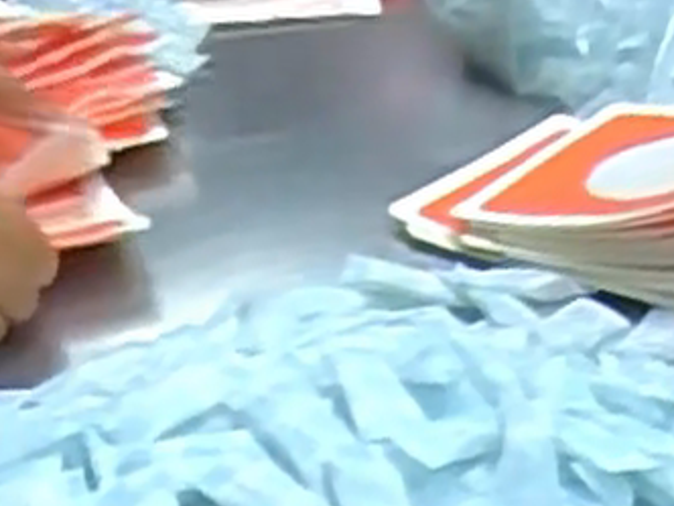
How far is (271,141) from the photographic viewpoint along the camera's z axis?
3.293ft

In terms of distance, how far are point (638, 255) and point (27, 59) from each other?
1.549 ft

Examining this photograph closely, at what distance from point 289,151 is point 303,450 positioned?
0.44 metres

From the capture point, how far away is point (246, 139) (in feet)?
3.32

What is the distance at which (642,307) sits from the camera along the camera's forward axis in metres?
0.72

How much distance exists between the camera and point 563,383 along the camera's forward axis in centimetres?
61.9

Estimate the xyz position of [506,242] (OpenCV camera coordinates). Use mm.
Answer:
(85, -5, 775)

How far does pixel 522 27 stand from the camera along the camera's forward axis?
100.9 cm

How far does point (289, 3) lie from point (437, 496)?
78.1 cm

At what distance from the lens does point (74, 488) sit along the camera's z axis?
57.9cm

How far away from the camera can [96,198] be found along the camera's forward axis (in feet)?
2.96

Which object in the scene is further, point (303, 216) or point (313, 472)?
point (303, 216)

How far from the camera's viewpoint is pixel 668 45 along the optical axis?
931 millimetres

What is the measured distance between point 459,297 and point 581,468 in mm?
191

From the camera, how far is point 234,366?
0.64m

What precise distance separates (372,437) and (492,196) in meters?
0.24

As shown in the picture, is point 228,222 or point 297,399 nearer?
point 297,399

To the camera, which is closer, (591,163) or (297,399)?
(297,399)

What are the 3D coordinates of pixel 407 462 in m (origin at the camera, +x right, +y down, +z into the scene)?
(0.026, 0.079, 0.584)

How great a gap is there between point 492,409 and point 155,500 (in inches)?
5.33

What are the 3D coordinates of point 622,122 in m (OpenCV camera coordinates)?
(0.161, -0.073, 0.871)
